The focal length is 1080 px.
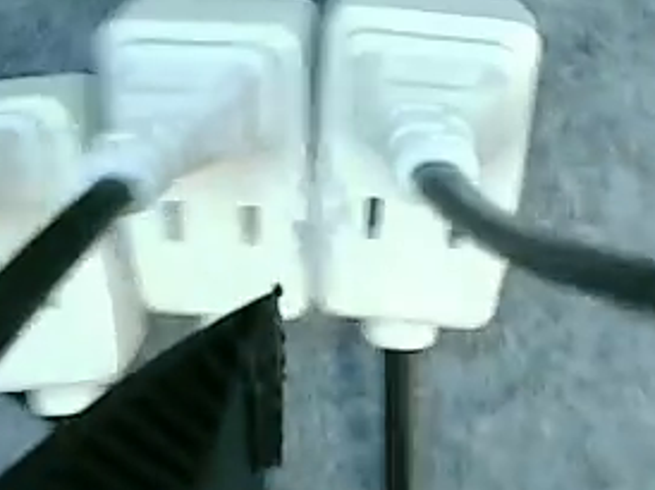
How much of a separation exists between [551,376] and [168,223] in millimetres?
75

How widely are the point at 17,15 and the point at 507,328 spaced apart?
0.329ft

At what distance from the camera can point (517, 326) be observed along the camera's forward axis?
0.19 metres

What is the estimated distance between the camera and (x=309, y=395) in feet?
0.67

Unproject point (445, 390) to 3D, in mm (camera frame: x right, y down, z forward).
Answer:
(22, 27, 199)

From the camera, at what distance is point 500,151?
16.0 cm

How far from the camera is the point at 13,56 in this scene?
7.22 inches

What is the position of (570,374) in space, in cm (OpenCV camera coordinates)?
(4.3, 2.3, 19.4)

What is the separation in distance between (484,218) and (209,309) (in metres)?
0.06

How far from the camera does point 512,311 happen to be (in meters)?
0.19

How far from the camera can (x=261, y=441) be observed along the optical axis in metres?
0.12

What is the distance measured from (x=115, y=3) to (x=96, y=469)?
3.81 inches

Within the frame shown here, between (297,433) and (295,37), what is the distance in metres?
0.08

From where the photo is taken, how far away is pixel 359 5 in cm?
15.5

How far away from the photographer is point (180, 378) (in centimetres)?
11.7

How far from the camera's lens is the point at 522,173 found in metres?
0.16

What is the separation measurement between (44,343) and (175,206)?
0.108 feet

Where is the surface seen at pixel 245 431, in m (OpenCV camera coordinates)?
(-0.009, 0.020, 0.120)
